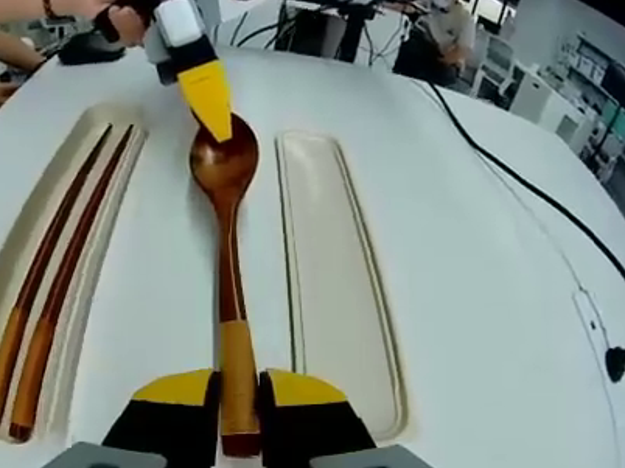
Please tell me the depth of pixel (x=243, y=279) as seen from the camera. (Unit: inches)
Answer:
6.6
Please tell me the depth of pixel (x=400, y=254) as seen from the camera. (Unit: inches)
Answer:
8.4
Please tell me the depth of pixel (x=445, y=83) as seen from the camera. (Unit: inches)
Answer:
76.7
Please tell me the depth of pixel (x=502, y=154) as seen from the camera. (Unit: inches)
Answer:
16.1
